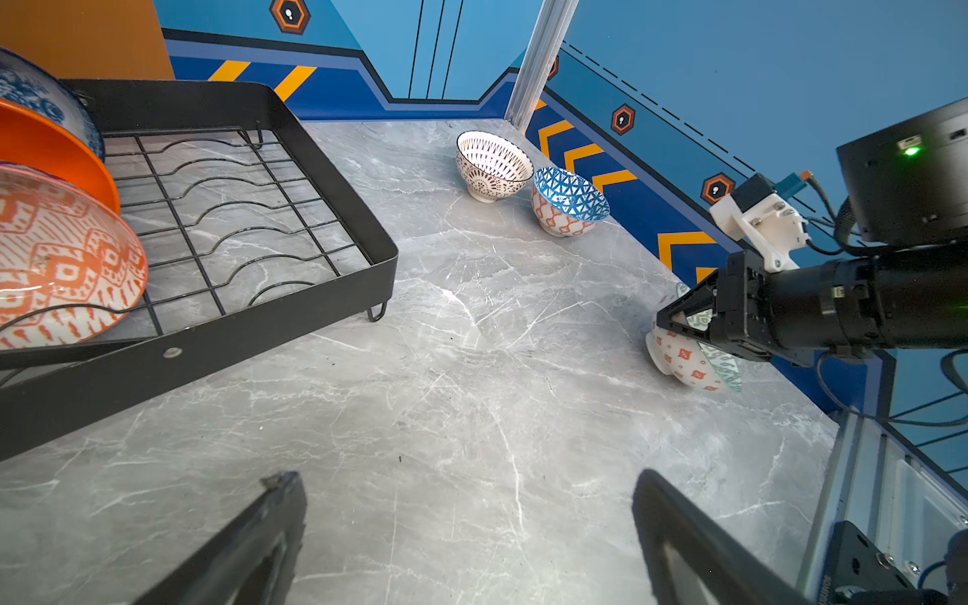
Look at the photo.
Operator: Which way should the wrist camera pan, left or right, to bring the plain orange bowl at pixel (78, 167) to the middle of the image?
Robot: Left.
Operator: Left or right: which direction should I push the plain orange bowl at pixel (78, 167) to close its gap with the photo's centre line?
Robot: Right.
